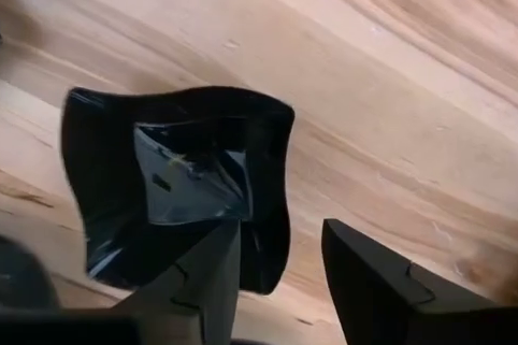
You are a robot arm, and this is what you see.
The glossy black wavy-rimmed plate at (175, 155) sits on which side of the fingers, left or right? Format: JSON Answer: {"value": "left"}
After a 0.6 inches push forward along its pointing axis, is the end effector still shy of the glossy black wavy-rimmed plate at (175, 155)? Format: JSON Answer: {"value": true}
